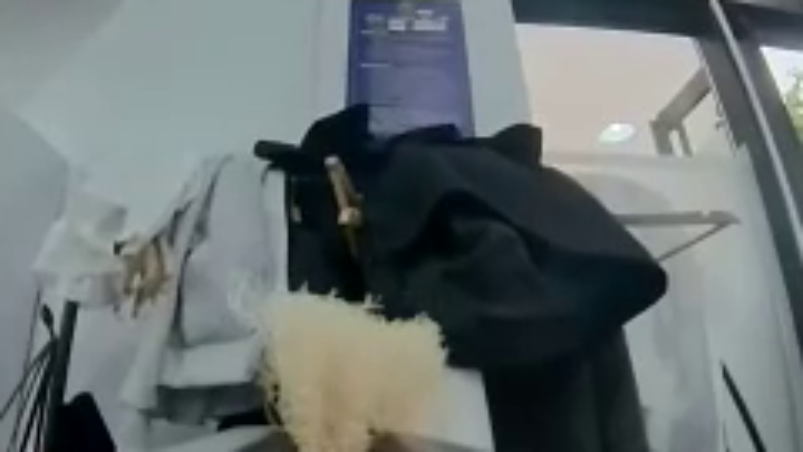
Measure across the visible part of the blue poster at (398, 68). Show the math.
Actual size ~ 29.3 cm
Edges: (349, 68), (466, 68)
Apparent size = 466 - 349 = 117 px
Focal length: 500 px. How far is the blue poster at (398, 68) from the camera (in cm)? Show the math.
Distance = focal length * actual size / apparent size = 500 * 29.3 / 117 = 125.2 cm
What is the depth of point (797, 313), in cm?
122.4
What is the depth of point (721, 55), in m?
1.67
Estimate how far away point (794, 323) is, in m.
1.23
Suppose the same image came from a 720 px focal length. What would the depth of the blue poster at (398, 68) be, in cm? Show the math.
Distance = focal length * actual size / apparent size = 720 * 29.3 / 117 = 180.3 cm
